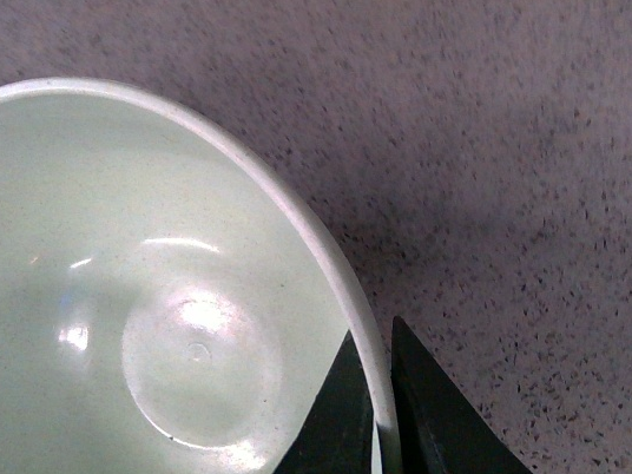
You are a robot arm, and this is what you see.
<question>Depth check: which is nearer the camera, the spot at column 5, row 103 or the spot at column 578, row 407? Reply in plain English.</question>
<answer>The spot at column 5, row 103 is nearer.</answer>
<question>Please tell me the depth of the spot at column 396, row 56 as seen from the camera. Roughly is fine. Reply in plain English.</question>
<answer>Depth: 221 millimeters.</answer>
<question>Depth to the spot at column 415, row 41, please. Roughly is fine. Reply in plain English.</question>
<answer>The spot at column 415, row 41 sits about 221 millimeters away.</answer>
